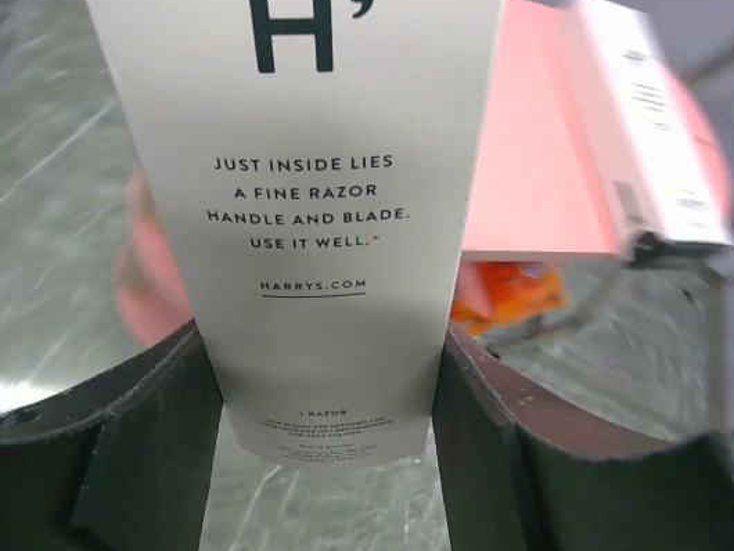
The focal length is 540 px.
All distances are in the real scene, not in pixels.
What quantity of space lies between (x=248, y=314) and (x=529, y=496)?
0.206ft

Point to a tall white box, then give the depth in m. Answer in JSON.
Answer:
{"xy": [327, 173], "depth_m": 0.083}

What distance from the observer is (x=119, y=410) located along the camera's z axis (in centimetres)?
7.9

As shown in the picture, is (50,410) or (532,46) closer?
(50,410)

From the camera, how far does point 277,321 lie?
0.11m

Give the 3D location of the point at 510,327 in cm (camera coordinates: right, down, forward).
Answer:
(19.3, 7.0, 74.0)

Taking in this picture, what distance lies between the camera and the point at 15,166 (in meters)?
0.52

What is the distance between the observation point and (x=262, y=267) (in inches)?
3.82

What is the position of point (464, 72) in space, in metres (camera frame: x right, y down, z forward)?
(0.014, -0.028, 0.075)

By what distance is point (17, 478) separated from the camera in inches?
2.08

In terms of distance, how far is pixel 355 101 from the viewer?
0.248 feet

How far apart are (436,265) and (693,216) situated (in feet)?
0.83

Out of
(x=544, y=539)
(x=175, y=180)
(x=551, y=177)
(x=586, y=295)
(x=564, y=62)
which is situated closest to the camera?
(x=544, y=539)

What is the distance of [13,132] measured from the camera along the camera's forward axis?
52.4 centimetres

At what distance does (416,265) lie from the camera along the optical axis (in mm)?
100

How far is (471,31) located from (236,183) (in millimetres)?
41

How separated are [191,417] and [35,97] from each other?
576 millimetres

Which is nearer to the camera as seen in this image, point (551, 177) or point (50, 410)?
point (50, 410)
